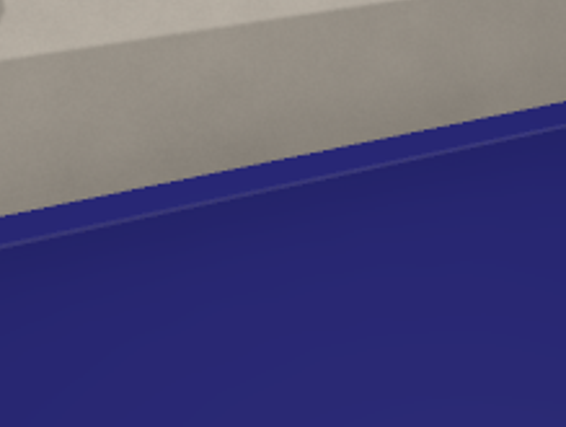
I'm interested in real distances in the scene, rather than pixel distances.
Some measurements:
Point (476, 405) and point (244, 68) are 3.5 in apart.
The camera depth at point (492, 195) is 7.5 in.
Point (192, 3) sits 7.3 in from the camera.
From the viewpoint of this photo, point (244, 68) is 7.4 in away.
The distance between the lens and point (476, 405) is 7.3 in.
